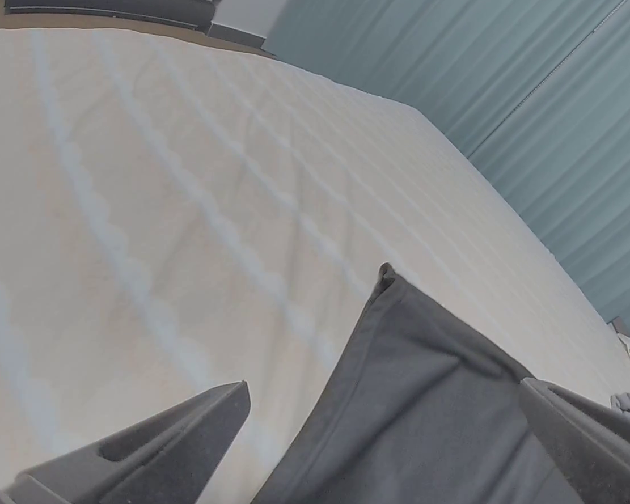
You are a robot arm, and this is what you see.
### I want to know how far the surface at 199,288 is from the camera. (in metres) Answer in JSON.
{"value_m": 0.188}

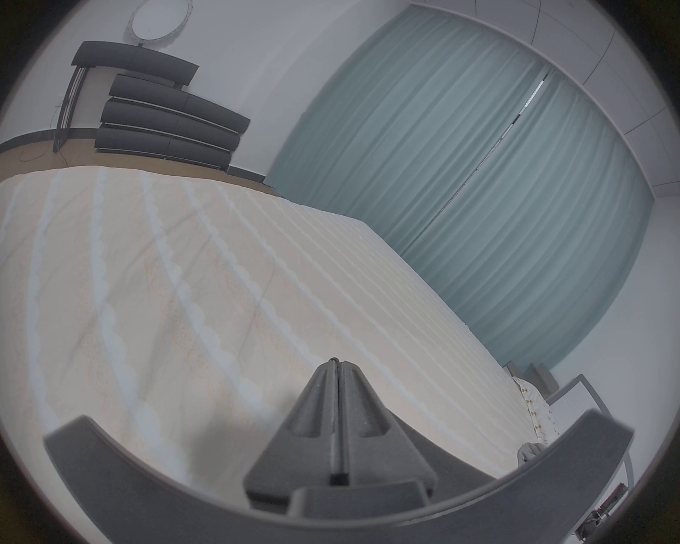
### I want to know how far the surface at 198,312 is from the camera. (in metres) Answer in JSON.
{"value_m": 0.142}

